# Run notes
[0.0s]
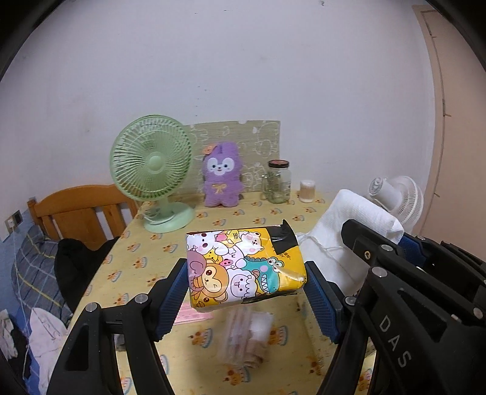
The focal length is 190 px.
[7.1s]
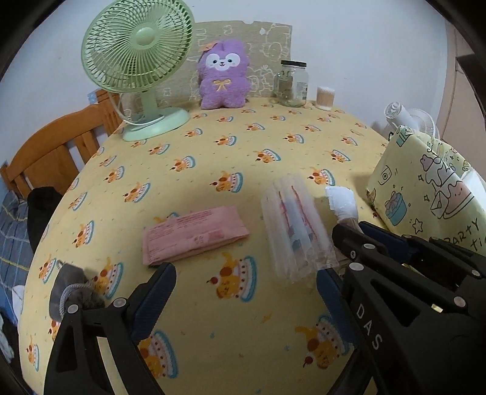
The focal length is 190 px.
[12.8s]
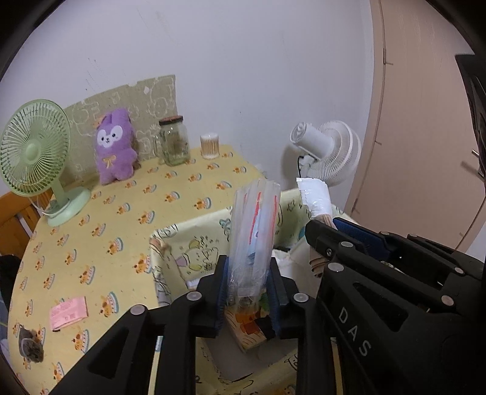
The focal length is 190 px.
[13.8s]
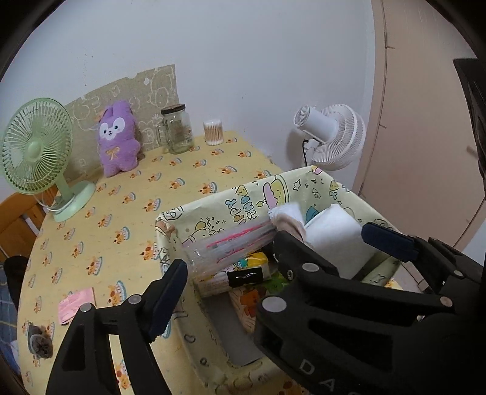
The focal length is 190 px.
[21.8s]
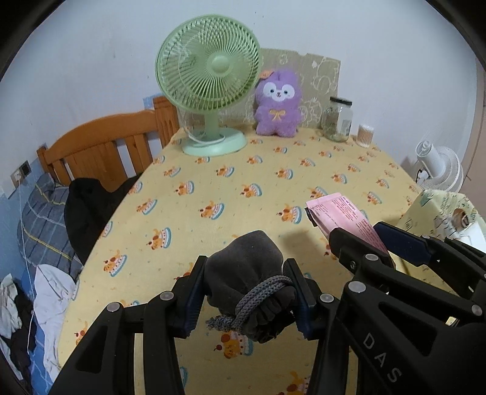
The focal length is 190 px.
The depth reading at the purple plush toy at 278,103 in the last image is 45 centimeters.
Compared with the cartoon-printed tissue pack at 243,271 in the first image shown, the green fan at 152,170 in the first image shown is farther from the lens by 28 centimeters.
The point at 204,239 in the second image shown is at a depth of 15 centimeters.
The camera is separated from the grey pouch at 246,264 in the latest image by 9 centimeters.
